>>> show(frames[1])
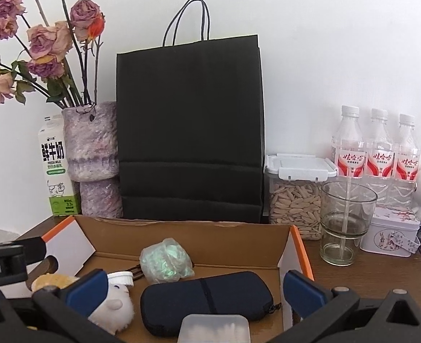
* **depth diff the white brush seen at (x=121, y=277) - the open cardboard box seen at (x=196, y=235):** -4.9 centimeters
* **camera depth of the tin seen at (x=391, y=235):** 35.7 centimeters
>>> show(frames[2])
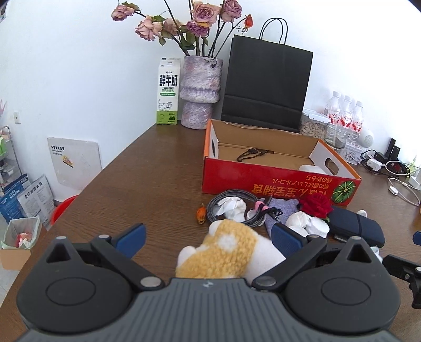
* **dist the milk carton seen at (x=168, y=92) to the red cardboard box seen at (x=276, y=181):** 46.7 centimeters
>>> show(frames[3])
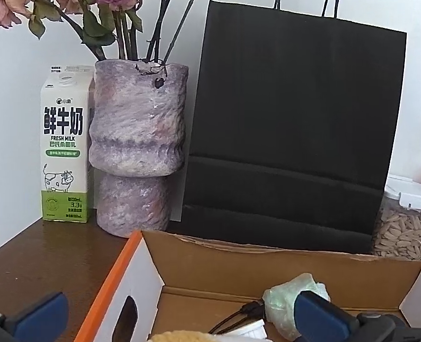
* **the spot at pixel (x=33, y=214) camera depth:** 62.1 centimeters
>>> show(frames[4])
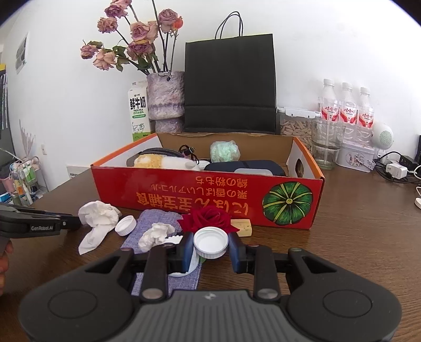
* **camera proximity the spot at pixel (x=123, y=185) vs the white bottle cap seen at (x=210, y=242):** the white bottle cap seen at (x=210, y=242)
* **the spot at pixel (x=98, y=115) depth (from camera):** 78.4 centimeters
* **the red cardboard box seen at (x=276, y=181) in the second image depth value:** 32.4 centimeters
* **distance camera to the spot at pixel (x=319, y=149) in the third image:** 42.4 centimeters
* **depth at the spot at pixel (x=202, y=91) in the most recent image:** 49.3 centimeters
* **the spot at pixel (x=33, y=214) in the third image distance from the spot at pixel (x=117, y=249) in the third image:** 27.9 centimeters
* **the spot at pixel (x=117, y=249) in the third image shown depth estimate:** 44.9 centimeters
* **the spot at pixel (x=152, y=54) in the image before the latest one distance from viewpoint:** 42.1 centimeters
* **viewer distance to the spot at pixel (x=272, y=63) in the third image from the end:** 50.4 centimeters
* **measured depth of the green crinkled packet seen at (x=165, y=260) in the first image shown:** 29.9 centimeters
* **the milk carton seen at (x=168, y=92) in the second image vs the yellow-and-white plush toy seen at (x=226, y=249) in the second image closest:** the yellow-and-white plush toy
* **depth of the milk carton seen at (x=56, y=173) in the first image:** 53.1 centimeters
